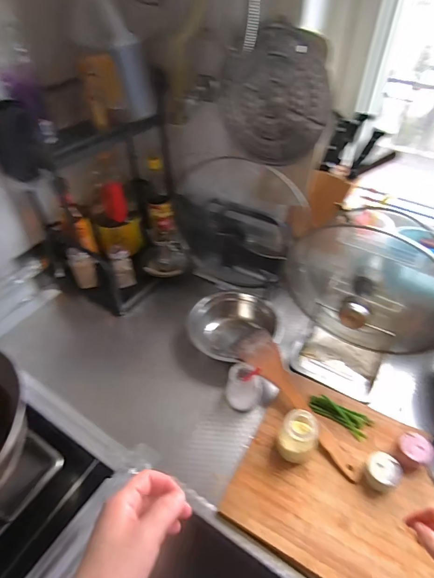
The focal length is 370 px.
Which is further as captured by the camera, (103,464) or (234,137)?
(234,137)

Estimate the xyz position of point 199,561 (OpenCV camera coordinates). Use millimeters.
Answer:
(-54, 864, 1169)

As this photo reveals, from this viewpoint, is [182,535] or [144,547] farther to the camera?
[182,535]

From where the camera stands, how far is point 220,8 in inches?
27.85

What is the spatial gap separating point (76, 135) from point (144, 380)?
543 millimetres

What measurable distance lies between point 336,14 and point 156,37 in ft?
1.170

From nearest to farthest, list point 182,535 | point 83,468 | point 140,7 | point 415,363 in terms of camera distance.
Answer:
point 83,468 < point 140,7 < point 415,363 < point 182,535

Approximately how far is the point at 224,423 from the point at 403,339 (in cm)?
39.9

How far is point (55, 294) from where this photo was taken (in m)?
1.005

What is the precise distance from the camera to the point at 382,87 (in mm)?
1399

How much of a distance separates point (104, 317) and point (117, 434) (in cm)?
36.2

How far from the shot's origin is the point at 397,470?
0.589 metres

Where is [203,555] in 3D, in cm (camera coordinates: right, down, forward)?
(-4.4, 84.7, 117.5)

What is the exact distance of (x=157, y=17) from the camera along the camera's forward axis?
0.741 meters

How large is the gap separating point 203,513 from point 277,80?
2.576ft

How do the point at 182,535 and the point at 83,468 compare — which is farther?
the point at 182,535

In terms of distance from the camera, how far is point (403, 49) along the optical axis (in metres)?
1.303

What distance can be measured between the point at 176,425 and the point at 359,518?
341mm

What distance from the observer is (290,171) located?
804mm

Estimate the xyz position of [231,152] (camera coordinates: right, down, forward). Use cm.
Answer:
(3.4, -31.5, 85.1)

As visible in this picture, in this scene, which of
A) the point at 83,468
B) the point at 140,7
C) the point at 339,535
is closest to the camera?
the point at 339,535

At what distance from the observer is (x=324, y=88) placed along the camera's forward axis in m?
0.679

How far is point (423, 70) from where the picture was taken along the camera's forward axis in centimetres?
129.6
